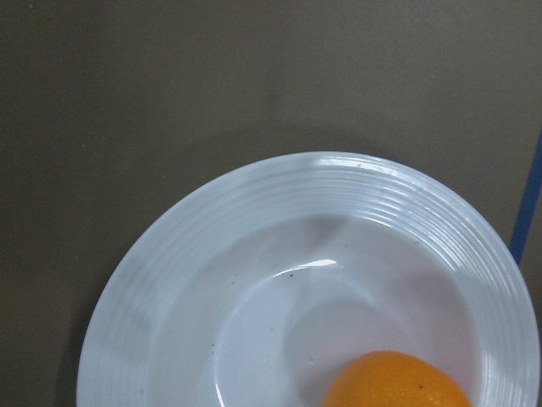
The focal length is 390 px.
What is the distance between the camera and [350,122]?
8.54 inches

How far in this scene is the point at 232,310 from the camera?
0.664 feet

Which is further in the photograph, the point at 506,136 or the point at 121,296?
the point at 506,136

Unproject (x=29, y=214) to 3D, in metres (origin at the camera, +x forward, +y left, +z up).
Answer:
(0.198, 0.122, -0.004)

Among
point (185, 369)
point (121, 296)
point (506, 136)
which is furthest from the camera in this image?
point (506, 136)

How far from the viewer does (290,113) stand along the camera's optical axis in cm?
21.3

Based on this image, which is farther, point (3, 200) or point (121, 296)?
point (3, 200)

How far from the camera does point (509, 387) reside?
20.0 cm

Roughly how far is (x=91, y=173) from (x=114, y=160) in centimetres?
1.3

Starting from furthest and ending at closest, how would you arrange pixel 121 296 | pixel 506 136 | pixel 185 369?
1. pixel 506 136
2. pixel 185 369
3. pixel 121 296

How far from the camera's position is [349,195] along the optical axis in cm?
18.5

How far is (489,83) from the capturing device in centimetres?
22.5

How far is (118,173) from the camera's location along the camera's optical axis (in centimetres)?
20.3

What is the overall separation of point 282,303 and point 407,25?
16.7cm

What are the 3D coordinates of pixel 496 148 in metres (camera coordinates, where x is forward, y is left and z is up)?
(0.228, -0.131, 0.033)

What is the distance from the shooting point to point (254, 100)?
0.210 meters

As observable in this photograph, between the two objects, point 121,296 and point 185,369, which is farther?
point 185,369

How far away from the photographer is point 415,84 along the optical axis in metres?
0.220

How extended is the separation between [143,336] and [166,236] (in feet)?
0.154

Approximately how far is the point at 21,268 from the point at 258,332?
0.411 feet

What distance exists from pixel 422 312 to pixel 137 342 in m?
0.146

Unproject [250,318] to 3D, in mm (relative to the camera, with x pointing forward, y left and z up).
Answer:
(205, 11, -59)

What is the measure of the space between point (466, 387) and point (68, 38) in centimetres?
27.1
